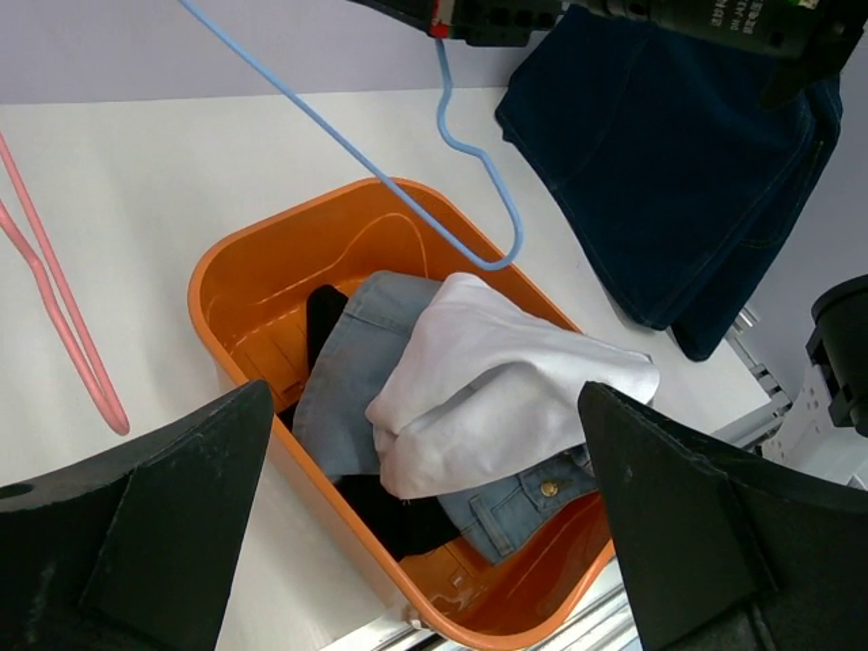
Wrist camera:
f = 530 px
**Would turning the camera right reduce the error in centring the orange bin at x=251, y=284?**
No.

**To tow the orange bin at x=251, y=284 closer to the centre of the photo, which side of it should the rope be tied to, right or left?**
Right.

